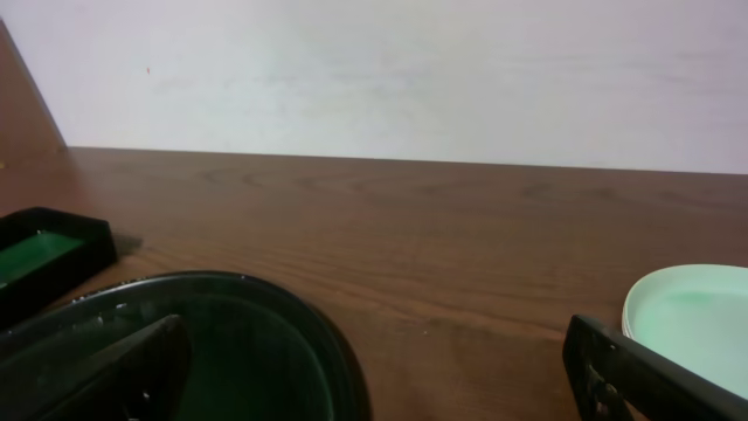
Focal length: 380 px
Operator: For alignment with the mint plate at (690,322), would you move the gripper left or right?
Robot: right
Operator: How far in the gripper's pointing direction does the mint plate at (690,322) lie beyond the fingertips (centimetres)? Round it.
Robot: 16
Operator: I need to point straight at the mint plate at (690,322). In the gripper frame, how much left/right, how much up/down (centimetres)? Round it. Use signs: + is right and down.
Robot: 25, 13
